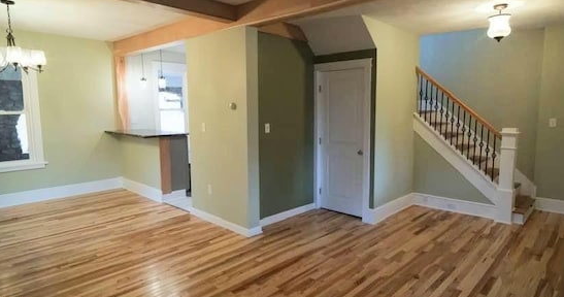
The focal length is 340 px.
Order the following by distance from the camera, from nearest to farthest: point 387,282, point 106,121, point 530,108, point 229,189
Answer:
point 387,282
point 229,189
point 530,108
point 106,121

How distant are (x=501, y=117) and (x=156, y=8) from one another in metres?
5.06

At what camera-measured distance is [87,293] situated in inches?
110

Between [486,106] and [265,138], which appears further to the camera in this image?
[486,106]

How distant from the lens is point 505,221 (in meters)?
4.12

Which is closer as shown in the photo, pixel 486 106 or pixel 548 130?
pixel 548 130

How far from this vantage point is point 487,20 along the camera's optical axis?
384 cm

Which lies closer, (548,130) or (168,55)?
(548,130)

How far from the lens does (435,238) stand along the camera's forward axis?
3708 mm

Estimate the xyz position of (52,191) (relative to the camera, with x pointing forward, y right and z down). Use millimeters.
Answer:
(5607, -3689, 688)

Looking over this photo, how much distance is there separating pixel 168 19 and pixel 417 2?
118 inches

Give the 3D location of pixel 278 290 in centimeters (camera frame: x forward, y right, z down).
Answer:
(274, -2, 115)

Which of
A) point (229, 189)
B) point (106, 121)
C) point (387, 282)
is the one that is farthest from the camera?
point (106, 121)

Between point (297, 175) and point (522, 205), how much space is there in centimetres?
299

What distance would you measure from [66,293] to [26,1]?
3.05 metres

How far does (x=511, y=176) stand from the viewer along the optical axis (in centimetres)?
410

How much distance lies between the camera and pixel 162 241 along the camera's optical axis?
3795 mm

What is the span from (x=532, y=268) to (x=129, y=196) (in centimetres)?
552

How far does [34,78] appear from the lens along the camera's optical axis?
5335mm

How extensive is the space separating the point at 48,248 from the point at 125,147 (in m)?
2.74

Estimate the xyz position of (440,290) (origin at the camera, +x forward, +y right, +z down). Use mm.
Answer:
(2677, 1281, 1142)

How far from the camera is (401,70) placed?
4.52m

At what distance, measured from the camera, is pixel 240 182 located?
390 cm
